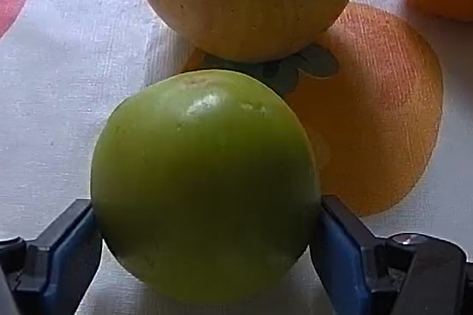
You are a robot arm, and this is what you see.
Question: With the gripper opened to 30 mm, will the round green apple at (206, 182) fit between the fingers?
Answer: No.

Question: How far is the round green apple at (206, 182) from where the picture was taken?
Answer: 12.0 cm or so.

